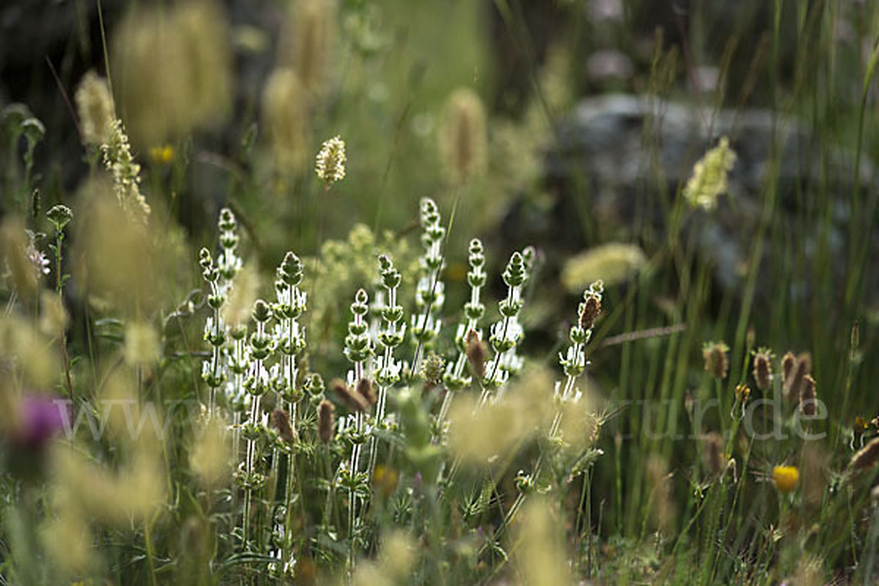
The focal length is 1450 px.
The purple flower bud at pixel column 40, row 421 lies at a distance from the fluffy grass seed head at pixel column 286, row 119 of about 143 mm.
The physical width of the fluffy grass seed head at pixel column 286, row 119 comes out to 16 mm.
